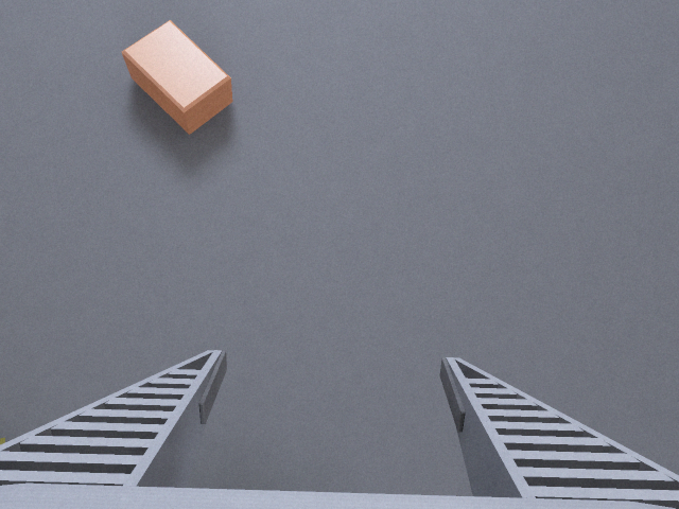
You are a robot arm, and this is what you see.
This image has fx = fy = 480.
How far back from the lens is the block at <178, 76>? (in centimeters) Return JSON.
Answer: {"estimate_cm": 25.1}
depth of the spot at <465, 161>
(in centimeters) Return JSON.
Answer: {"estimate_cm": 29.7}
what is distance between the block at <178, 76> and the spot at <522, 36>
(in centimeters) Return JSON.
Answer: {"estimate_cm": 23.3}
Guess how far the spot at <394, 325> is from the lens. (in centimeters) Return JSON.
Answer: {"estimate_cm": 26.1}
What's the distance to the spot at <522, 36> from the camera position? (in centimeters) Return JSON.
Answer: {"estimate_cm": 33.2}
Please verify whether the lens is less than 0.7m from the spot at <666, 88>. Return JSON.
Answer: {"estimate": true}
